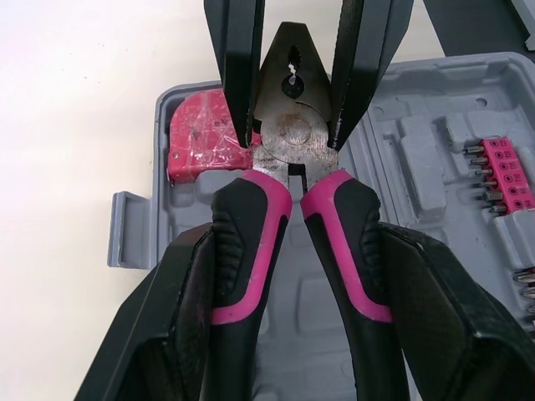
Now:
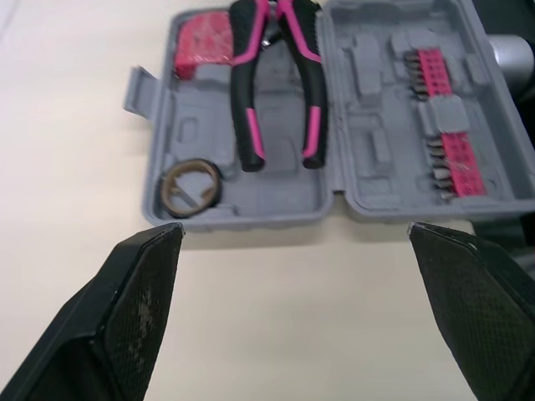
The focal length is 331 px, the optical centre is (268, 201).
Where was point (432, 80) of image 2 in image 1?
[509, 187]
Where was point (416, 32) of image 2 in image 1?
[476, 112]
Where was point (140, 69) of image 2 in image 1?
[125, 196]
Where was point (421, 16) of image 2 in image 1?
[473, 84]
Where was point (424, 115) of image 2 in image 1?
[505, 236]
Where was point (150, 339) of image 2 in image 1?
on the gripper
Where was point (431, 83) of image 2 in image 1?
[509, 191]
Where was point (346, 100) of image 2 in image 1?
[405, 220]
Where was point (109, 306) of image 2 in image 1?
on the gripper
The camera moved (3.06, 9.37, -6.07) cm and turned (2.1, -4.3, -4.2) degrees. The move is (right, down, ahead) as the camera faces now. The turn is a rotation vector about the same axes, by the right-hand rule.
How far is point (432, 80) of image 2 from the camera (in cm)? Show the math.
In image 1: (509, 187)
Lens distortion: small
With the camera's turn undone = (509, 187) rotated by (-2.1, 4.3, 4.2) degrees = (549, 218)
Disparity in y = 218 - 80 = 138 px
Pixels from centre = 218 - 201 = 17 px
Depth = (focal length · move down - pixels from centre · move ahead) / disparity = (331 · 9.37 - 17 · (-6.07)) / 138 = (3101.47 - (-103.19)) / 138 = 3204.66 / 138 = 23.2 cm
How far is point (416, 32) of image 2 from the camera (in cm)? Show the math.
In image 1: (476, 112)
Lens distortion: small
With the camera's turn undone = (476, 112) rotated by (-2.1, 4.3, 4.2) degrees = (516, 138)
Disparity in y = 138 - 32 = 106 px
Pixels from centre = 138 - 201 = -63 px
Depth = (focal length · move down - pixels from centre · move ahead) / disparity = (331 · 9.37 - (-63) · (-6.07)) / 106 = (3101.47 - 382.41) / 106 = 2719.06 / 106 = 25.7 cm
